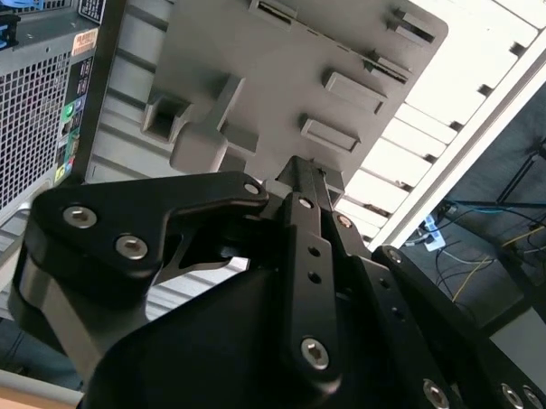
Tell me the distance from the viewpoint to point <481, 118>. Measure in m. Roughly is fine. About 0.34 m.
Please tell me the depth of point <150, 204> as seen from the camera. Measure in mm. Around 89 mm.
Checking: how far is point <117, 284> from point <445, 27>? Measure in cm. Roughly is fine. 33 cm or so.
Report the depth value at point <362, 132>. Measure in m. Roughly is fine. That's 0.35 m.
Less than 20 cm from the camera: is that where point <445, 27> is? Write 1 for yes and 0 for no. 0
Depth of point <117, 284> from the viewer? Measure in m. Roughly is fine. 0.07 m or so.
